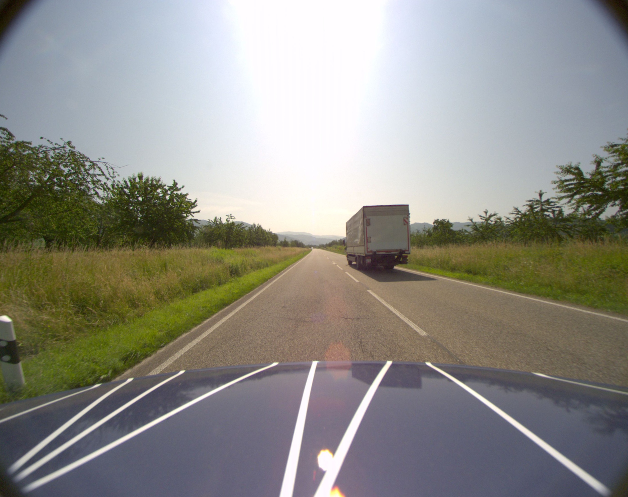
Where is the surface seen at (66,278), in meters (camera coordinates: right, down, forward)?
(-5.49, 0.60, 4.86)

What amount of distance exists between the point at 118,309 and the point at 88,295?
733mm

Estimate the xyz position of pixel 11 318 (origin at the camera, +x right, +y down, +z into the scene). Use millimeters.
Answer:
(-5075, 1135, 3686)

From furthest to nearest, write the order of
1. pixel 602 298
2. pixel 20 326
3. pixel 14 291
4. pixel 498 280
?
pixel 498 280
pixel 602 298
pixel 14 291
pixel 20 326

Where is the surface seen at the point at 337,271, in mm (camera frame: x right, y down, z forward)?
(1545, 1433, 15205)

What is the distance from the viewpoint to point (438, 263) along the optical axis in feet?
48.7

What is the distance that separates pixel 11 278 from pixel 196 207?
63.0 ft

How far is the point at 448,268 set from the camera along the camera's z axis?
45.4ft

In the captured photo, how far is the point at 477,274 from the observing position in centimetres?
1124

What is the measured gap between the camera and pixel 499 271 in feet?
34.6

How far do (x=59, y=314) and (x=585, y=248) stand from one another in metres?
16.4

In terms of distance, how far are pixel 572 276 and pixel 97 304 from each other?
13.8 m

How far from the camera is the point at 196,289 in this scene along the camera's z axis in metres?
8.39

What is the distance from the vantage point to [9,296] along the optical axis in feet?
14.0

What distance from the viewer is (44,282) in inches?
210

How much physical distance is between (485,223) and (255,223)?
43088 millimetres

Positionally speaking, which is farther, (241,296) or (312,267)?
(312,267)

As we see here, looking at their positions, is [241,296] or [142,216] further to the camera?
[142,216]

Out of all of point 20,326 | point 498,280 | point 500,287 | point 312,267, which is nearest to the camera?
point 20,326

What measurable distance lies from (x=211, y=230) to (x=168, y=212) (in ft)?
80.3

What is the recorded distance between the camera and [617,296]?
5.64 m

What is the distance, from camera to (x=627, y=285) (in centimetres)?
617

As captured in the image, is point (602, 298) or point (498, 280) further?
point (498, 280)
